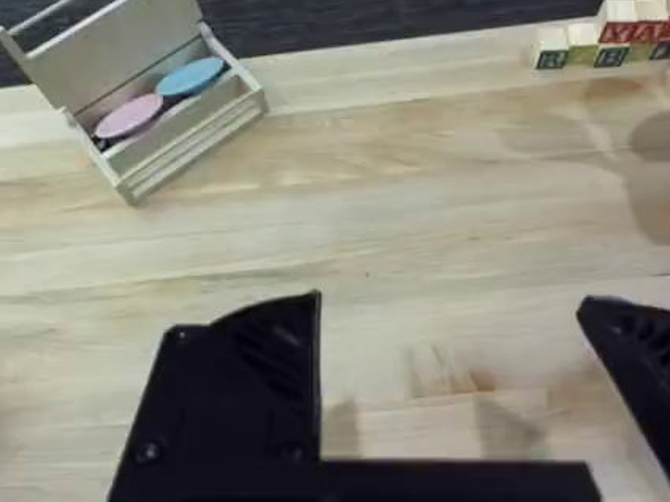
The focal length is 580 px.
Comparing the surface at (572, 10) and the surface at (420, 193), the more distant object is the surface at (572, 10).
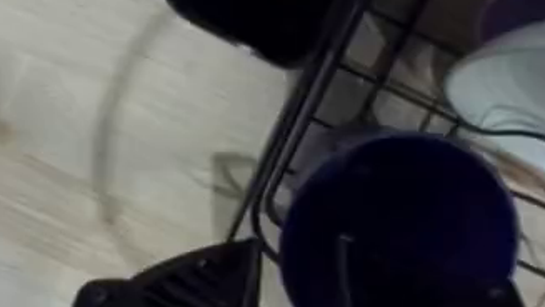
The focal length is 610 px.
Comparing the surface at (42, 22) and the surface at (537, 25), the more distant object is the surface at (42, 22).
